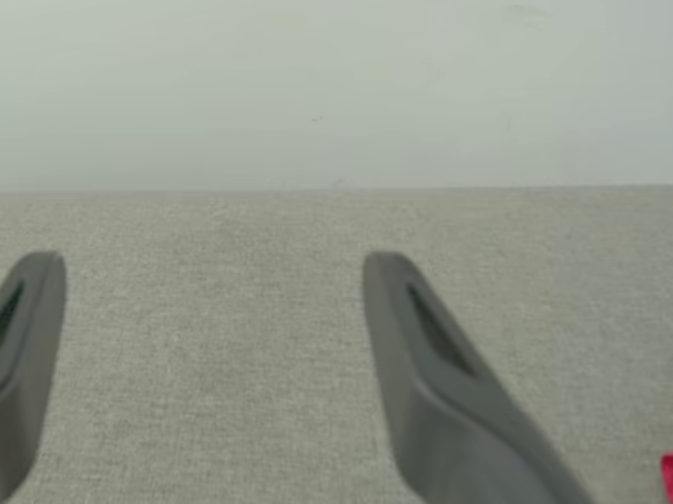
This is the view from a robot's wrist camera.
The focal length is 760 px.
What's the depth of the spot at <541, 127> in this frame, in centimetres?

68.8 cm

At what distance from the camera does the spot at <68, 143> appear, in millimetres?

678 mm

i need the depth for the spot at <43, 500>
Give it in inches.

11.0 in

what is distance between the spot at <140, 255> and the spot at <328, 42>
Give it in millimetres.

295 mm

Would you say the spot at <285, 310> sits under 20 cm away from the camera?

No

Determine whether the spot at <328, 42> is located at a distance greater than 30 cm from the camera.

Yes

